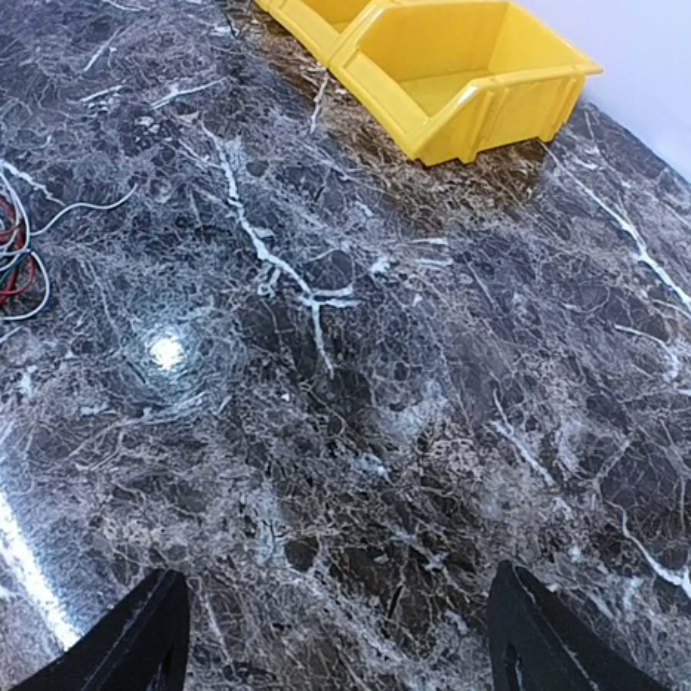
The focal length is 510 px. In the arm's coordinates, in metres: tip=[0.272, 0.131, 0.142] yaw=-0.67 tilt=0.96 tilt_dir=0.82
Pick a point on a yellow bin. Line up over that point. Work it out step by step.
Yellow bin: at (460, 54)
Spot straight below the gripper: (308, 597)
Error right in the picture ≈ 0.120 m
Error up in the picture ≈ 0.413 m
Picture right, in the arm's axes = (cos(yaw), sin(yaw)) = (cos(-0.67), sin(-0.67)) = (0.784, -0.621)
Picture up, in the arm's axes = (-sin(yaw), cos(yaw)) = (0.621, 0.784)
Move = error right × picture right + error up × picture up = 0.120 × (0.784, -0.621) + 0.413 × (0.621, 0.784) = (0.351, 0.249) m
Target = tip + move = (0.272, 0.131) + (0.351, 0.249) = (0.623, 0.380) m
Distance to move = √(0.351² + 0.249²) = 0.430 m
Lined up to begin with (within 0.02 m)? 0.430 ≥ 0.02, so no
